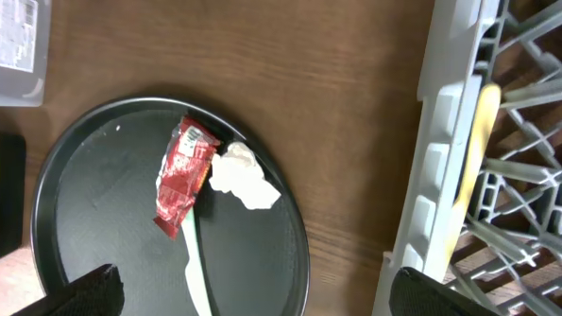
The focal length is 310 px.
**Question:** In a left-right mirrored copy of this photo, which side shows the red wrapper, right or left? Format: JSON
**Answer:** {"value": "right"}

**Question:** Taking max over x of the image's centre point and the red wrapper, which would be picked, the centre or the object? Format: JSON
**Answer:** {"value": "the centre"}

